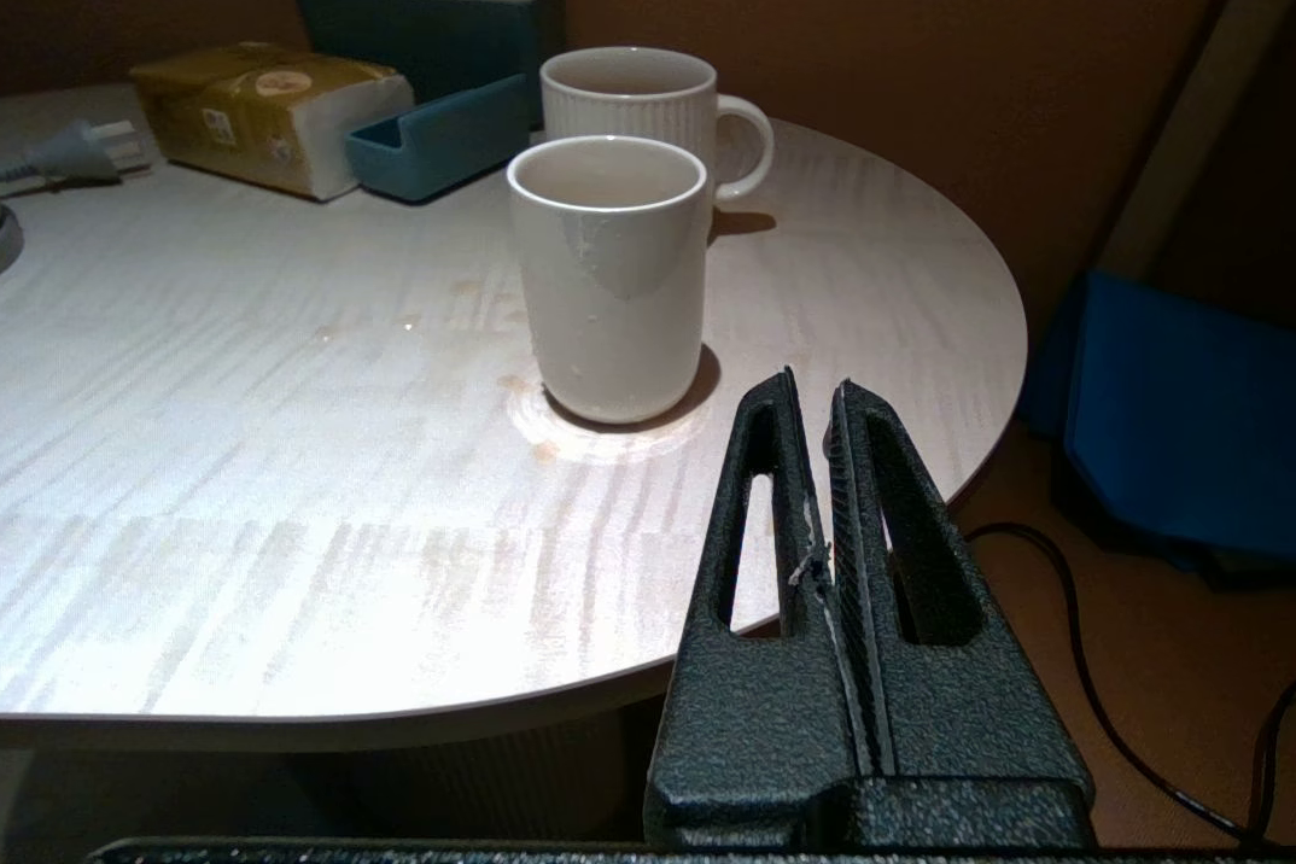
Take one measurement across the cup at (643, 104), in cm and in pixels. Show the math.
Physical size ~ 13.4 cm
Endpoints: (542, 67), (773, 153)
Apparent size = sqrt((773 - 542)**2 + (153 - 67)**2) = 246 px
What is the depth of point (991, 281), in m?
0.438
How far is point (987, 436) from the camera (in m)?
0.326
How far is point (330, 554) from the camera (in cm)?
27.3
